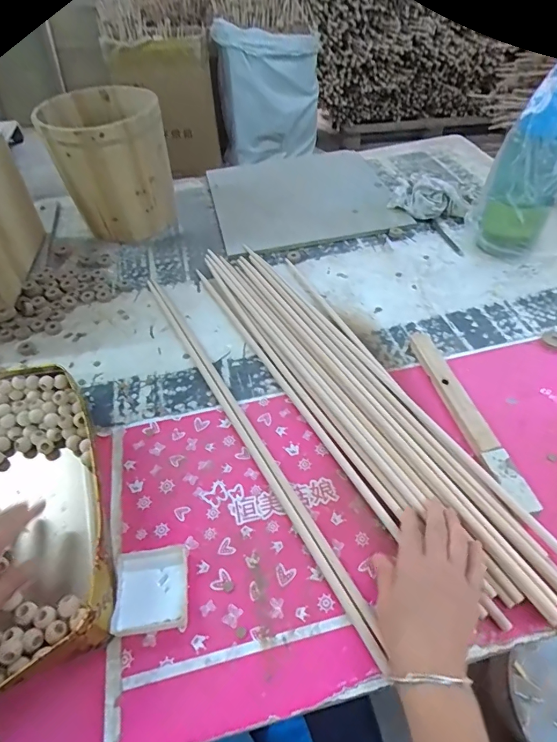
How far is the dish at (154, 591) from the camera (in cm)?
44.4
